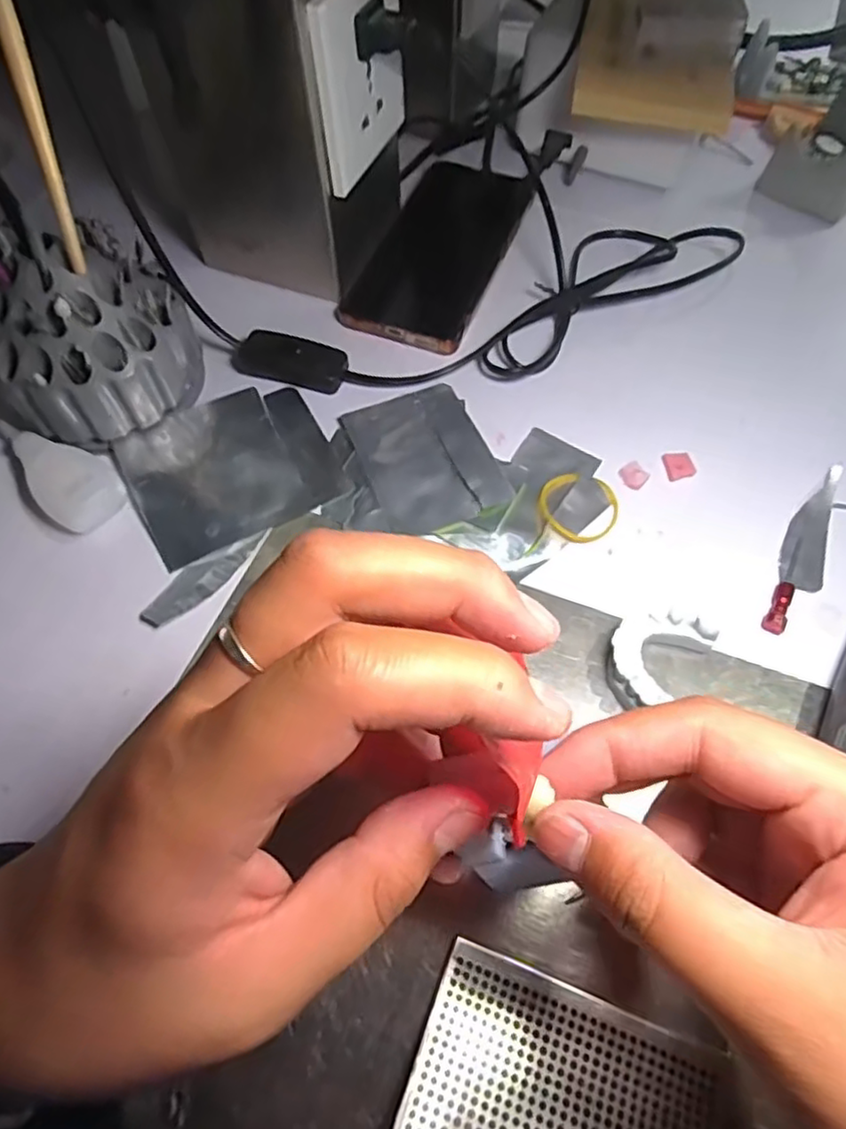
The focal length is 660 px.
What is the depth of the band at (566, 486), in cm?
34.0
